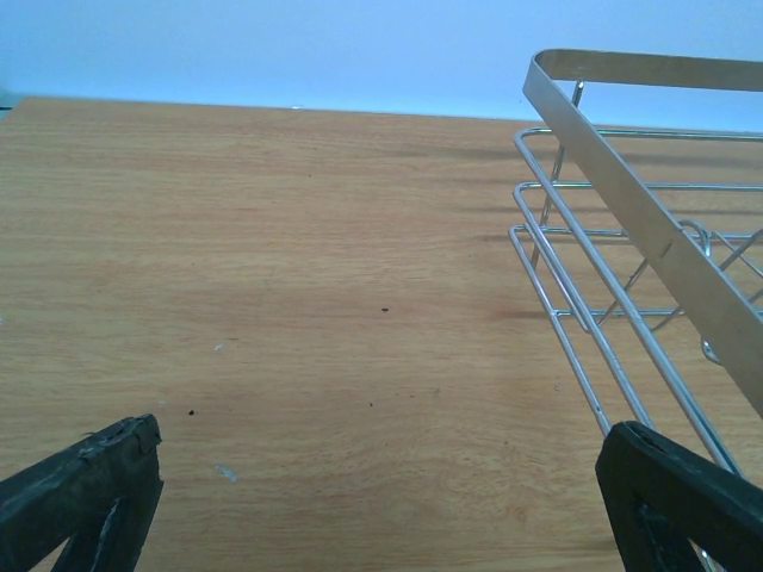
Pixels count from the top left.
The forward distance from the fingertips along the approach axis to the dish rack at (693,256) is 3.1 centimetres.
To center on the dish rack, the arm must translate right.
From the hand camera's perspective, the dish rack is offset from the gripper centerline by 3.0 centimetres up.
